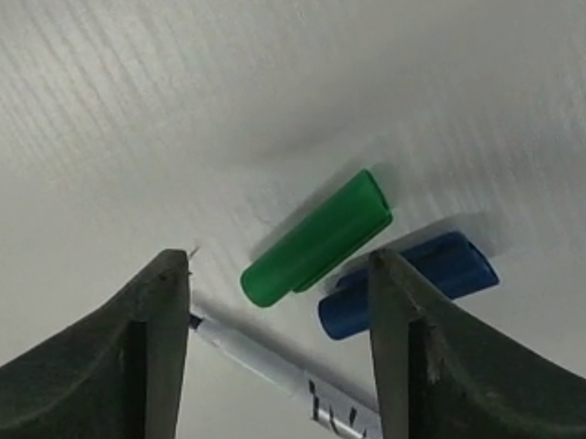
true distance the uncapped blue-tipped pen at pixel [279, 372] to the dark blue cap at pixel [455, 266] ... 2 inches.
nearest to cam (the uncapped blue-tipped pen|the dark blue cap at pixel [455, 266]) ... The dark blue cap.
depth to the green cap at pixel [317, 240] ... 6 inches.
